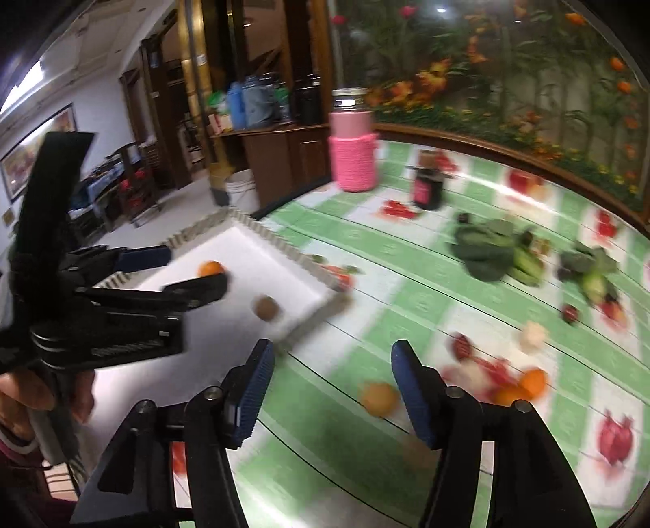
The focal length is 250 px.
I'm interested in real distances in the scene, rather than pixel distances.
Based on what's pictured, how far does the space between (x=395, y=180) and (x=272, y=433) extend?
1.517 ft

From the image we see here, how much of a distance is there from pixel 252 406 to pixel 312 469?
0.109 metres

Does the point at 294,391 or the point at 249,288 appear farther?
the point at 249,288

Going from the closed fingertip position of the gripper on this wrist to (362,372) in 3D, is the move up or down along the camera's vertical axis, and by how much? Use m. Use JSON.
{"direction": "down", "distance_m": 0.037}

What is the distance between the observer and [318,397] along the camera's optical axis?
176 mm

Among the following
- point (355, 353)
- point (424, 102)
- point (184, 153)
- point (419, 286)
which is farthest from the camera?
point (184, 153)

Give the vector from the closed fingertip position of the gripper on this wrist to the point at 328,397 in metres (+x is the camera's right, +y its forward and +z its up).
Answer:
(-0.004, 0.047, -0.053)

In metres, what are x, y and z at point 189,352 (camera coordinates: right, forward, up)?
(-0.135, 0.202, -0.069)

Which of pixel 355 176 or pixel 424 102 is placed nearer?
pixel 355 176

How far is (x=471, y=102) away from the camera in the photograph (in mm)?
787

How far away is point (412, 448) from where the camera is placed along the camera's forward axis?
0.456ft

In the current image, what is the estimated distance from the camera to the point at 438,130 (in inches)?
36.57

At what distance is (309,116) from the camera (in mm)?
1166

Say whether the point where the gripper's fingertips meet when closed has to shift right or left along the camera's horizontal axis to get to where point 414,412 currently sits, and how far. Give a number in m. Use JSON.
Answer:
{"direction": "right", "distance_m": 0.027}

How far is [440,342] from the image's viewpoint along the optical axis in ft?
0.655

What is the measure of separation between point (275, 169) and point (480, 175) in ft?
4.280

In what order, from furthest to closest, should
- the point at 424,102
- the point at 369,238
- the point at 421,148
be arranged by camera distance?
the point at 424,102
the point at 421,148
the point at 369,238

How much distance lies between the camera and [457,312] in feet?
0.720

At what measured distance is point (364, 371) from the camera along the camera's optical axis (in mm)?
189

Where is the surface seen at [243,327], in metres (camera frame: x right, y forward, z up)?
(-0.083, 0.222, -0.045)

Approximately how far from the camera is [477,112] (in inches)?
31.72

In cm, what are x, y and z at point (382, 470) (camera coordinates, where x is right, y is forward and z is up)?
(3.5, 13.1, -12.9)

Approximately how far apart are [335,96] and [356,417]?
1.400ft

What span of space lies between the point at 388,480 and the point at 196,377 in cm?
17.5

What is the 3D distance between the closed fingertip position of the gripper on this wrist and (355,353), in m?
0.079

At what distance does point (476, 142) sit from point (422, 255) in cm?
93.5
